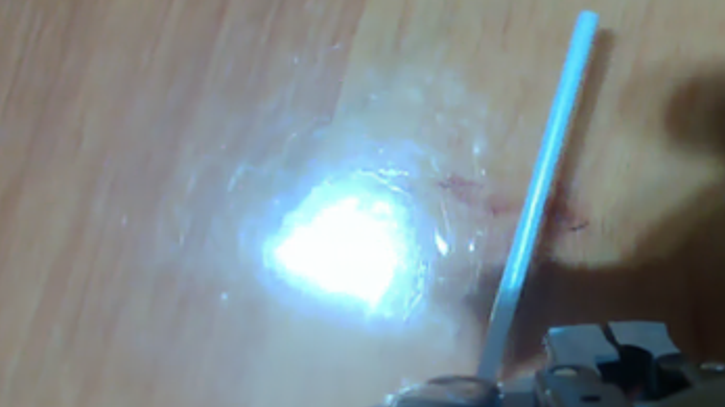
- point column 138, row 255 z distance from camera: 0.330 meters
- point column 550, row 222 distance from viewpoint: 0.310 meters
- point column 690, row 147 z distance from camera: 0.303 meters
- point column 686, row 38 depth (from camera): 0.302 meters
